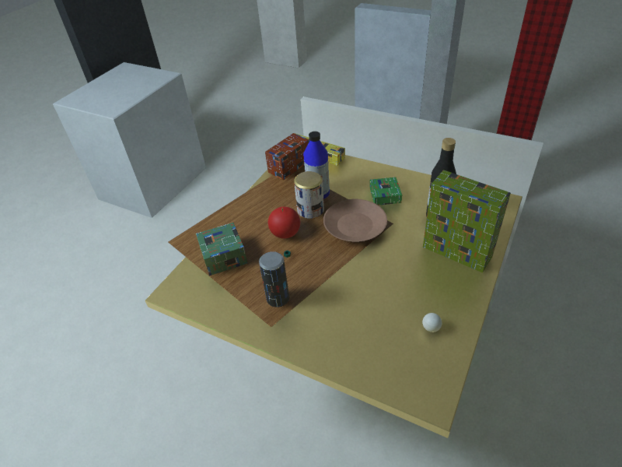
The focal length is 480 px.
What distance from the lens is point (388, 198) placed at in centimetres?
130.8

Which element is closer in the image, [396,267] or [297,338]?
[297,338]

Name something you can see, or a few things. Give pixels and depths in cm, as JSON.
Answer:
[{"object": "box", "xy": [286, 156], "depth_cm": 139.2}, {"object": "can", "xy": [309, 194], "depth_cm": 123.7}]

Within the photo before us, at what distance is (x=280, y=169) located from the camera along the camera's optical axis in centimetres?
140.9

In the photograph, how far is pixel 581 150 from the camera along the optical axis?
98.80 inches

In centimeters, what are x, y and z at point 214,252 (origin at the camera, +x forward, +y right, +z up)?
(114.3, -23.1, -4.6)

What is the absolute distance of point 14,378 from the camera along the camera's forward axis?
68.07 inches

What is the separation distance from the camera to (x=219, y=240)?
1.173 m

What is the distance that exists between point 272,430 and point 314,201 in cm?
77.7

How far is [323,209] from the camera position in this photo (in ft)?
4.270

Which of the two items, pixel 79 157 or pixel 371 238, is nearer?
pixel 371 238

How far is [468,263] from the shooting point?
1132 millimetres

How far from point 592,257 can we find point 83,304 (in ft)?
6.906

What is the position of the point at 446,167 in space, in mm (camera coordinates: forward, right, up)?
(1148, 326, 158)

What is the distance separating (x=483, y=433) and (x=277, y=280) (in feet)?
3.023

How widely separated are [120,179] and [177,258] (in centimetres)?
48.6

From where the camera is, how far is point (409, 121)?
1.434 meters

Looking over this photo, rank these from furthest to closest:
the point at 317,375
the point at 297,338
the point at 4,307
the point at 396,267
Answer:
the point at 4,307 > the point at 396,267 > the point at 297,338 > the point at 317,375
